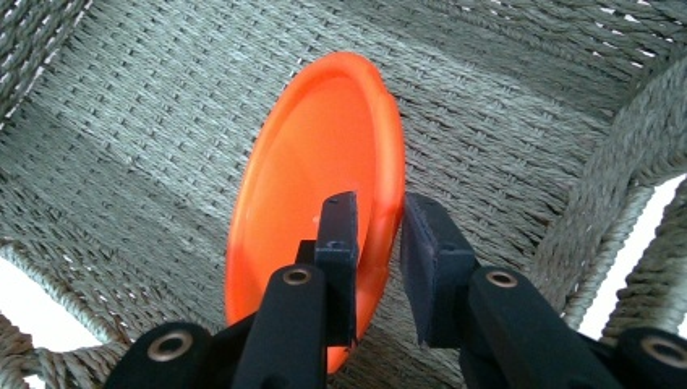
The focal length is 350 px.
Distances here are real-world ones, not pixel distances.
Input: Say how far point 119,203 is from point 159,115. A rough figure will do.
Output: 7 centimeters
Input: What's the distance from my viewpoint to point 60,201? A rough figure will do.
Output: 25 centimeters
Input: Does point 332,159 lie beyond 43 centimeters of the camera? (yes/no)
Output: no
